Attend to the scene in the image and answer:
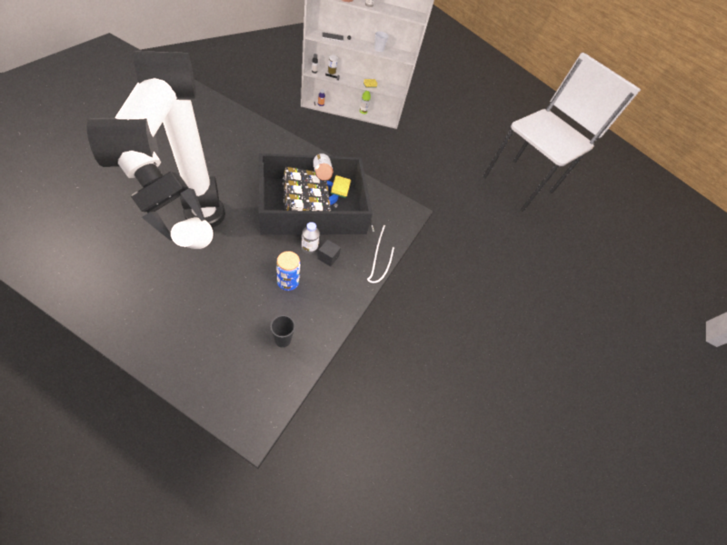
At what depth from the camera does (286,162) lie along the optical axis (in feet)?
4.816

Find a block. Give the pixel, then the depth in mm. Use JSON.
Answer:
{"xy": [329, 252], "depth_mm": 1311}

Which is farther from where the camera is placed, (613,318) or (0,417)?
(613,318)

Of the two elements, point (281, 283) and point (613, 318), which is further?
point (613, 318)

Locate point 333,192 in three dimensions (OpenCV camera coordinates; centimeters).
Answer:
(-12.1, -31.9, 148.2)

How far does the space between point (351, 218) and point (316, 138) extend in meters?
1.613

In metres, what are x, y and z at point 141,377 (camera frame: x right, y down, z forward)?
(-0.619, 0.292, 1.042)

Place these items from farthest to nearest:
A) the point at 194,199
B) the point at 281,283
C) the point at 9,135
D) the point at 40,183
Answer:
the point at 9,135
the point at 40,183
the point at 281,283
the point at 194,199

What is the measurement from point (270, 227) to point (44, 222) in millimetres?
735

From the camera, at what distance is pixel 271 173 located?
1.507 meters

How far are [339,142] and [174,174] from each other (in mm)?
2057

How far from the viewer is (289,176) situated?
140.2cm

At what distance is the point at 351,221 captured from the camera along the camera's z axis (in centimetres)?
137.9

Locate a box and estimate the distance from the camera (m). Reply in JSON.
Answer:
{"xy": [304, 191], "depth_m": 1.385}

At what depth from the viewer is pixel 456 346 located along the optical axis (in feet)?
6.637

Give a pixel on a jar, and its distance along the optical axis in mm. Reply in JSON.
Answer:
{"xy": [288, 271], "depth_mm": 1167}

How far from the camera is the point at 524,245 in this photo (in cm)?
252.3

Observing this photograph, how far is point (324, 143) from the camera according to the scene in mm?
2727

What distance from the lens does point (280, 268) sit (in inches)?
46.12

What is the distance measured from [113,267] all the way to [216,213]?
36.8 centimetres

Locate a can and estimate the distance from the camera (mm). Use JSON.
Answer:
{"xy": [323, 167], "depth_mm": 1374}
